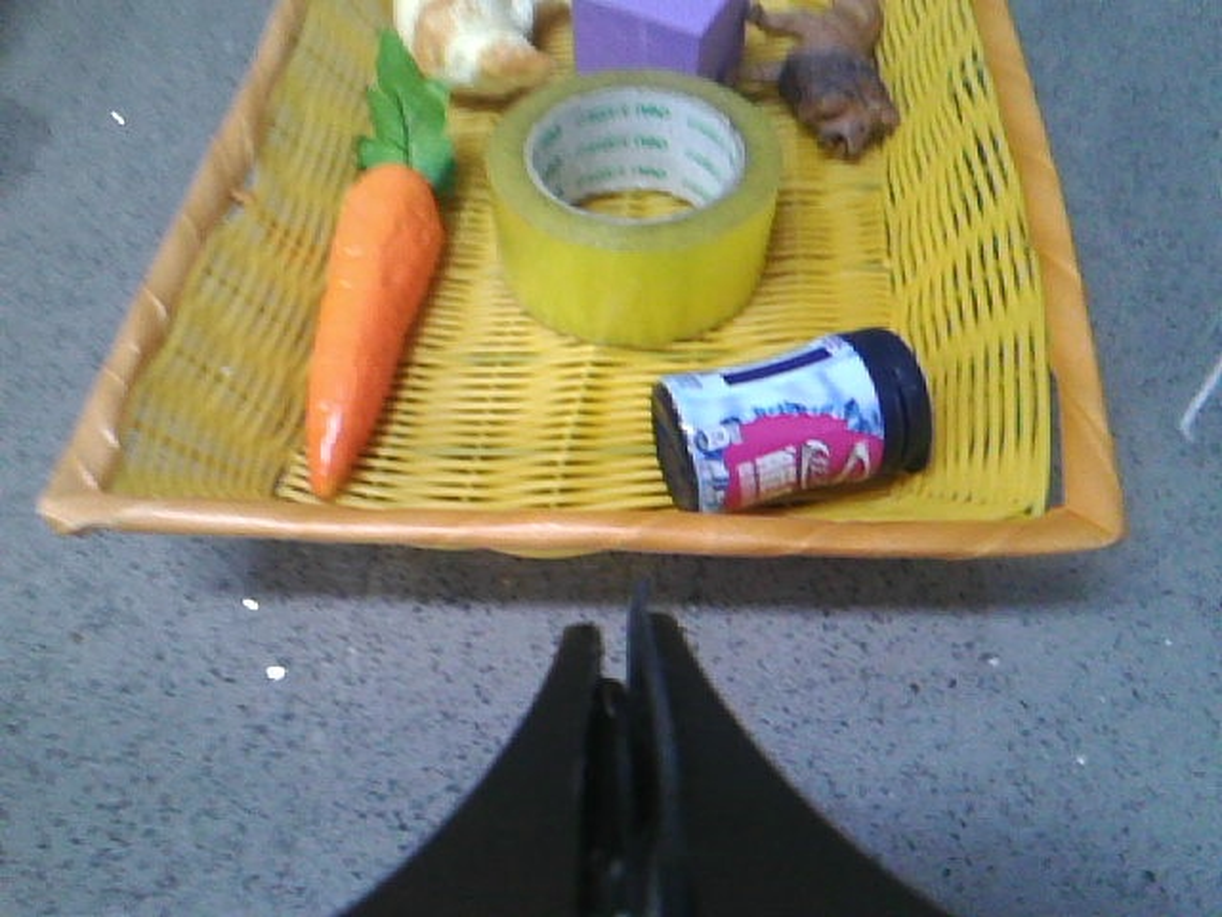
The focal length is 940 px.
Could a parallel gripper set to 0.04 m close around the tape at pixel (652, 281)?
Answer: no
